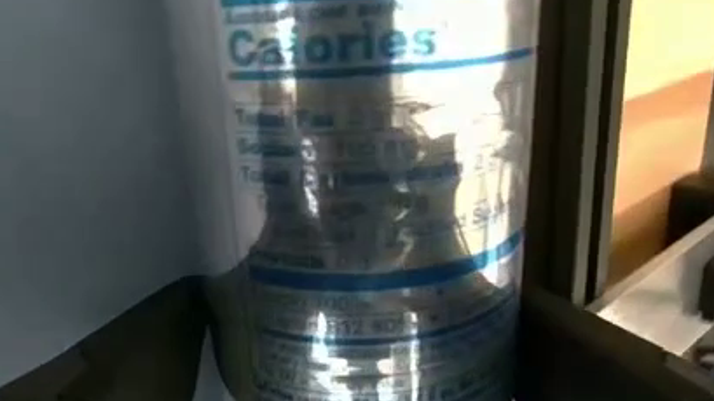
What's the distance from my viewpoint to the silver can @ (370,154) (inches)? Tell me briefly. The silver can @ (370,154) lies at roughly 2.8 in from the camera.
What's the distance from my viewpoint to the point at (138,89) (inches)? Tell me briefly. The point at (138,89) lies at roughly 3.3 in from the camera.
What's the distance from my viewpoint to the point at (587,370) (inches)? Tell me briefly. The point at (587,370) lies at roughly 3.1 in from the camera.
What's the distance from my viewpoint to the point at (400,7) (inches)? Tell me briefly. The point at (400,7) lies at roughly 2.6 in from the camera.
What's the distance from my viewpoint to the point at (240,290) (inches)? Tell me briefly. The point at (240,290) lies at roughly 3.2 in from the camera.
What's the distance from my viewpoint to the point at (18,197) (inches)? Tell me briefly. The point at (18,197) lies at roughly 3.1 in from the camera.
